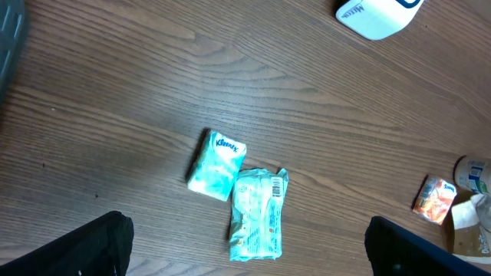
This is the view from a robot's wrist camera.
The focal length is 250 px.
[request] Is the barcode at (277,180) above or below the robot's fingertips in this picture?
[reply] Above.
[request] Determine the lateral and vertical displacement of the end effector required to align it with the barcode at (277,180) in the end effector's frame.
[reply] Right by 4.2 centimetres, down by 12.5 centimetres.
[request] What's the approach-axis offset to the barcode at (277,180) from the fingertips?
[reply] 20.3 centimetres.
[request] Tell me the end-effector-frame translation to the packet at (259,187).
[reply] Right by 1.8 centimetres, down by 12.7 centimetres, forward by 19.1 centimetres.
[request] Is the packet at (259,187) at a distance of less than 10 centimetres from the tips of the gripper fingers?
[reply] No.
